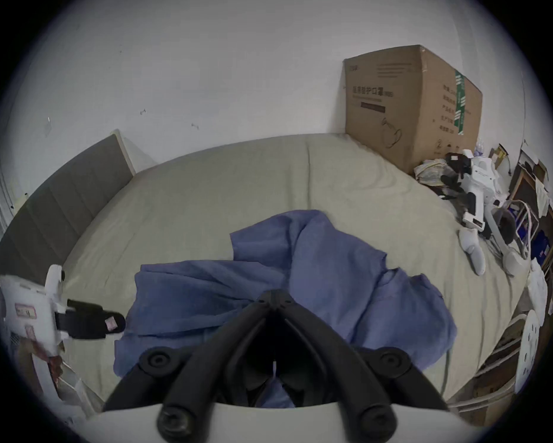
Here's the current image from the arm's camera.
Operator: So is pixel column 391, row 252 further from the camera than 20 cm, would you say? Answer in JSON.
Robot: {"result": true}
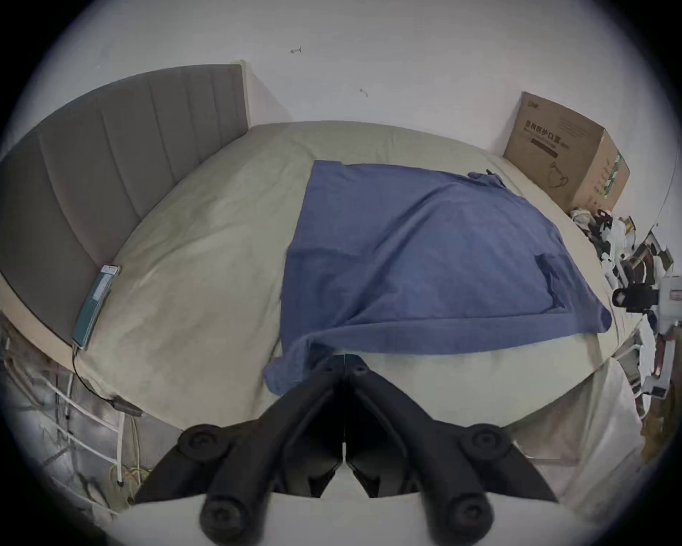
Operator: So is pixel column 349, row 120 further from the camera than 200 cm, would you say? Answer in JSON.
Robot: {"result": false}
